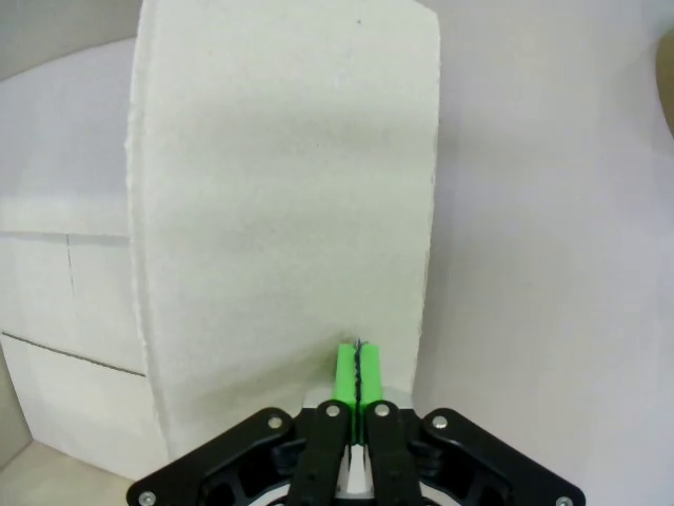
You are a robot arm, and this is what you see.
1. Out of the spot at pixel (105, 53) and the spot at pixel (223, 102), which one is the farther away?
the spot at pixel (105, 53)
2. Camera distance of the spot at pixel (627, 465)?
22 centimetres
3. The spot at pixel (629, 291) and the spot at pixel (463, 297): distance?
12 centimetres
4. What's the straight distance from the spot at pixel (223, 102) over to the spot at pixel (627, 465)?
39 centimetres
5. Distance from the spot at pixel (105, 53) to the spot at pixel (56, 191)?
10 centimetres
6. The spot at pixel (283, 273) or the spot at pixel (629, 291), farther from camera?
the spot at pixel (629, 291)
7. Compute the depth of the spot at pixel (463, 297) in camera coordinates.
20 centimetres
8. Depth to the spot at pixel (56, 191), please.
20 centimetres
